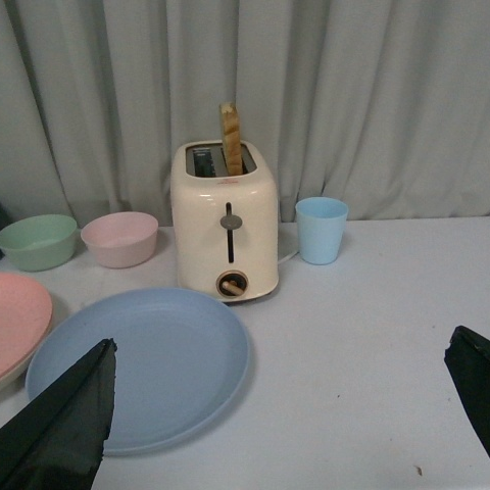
To have my jaws aim straight at the blue plate @ (146, 362), which way in my camera view: up or down? -> Shift down.
What distance along the pointing axis separates the jaws from the blue plate @ (146, 362)? -> 24.8 centimeters.
Which side would I find the blue plate @ (146, 362) on relative to my fingers, left or right? -> Left, no doubt.
